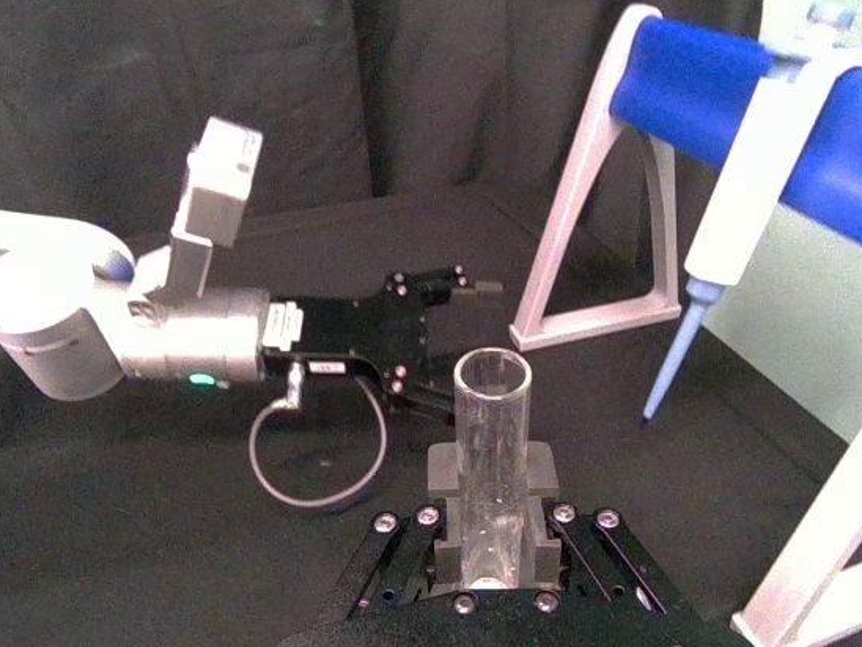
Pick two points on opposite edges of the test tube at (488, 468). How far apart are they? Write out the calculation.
True size ≈ 1.5 cm
Endpoints: (458, 468), (526, 468)
Size in the image = 526 − 458 = 68 px
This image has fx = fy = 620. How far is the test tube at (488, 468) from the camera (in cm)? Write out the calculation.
Depth = focal length × true size ÷ size in the image = 620 × 1.5 ÷ 68 = 13.7 cm
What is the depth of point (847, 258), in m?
0.76
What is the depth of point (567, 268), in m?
0.67
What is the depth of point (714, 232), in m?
0.32
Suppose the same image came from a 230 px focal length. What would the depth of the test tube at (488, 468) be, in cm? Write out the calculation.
Depth = focal length × true size ÷ size in the image = 230 × 1.5 ÷ 68 = 5.1 cm
